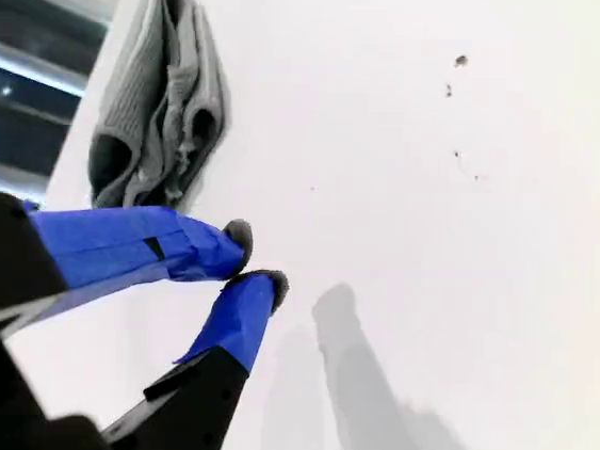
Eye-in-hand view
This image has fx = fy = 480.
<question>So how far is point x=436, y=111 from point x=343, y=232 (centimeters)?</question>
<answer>4.3 centimeters</answer>
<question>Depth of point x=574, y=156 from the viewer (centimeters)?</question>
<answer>9.8 centimeters</answer>
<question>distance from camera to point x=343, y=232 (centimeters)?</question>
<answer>14.4 centimeters</answer>
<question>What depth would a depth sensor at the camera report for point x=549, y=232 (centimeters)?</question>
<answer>9.8 centimeters</answer>
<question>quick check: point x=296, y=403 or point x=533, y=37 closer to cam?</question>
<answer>point x=533, y=37</answer>
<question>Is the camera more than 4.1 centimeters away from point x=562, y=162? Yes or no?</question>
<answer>yes</answer>
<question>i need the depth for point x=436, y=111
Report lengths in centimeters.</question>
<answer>12.7 centimeters</answer>
